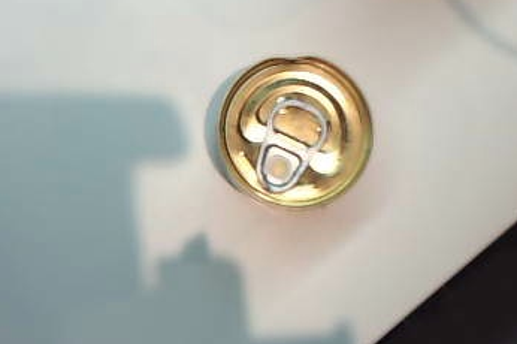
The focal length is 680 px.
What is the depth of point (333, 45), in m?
0.275
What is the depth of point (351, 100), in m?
0.236
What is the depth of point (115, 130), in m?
0.256
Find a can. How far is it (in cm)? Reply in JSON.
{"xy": [295, 130], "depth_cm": 23.4}
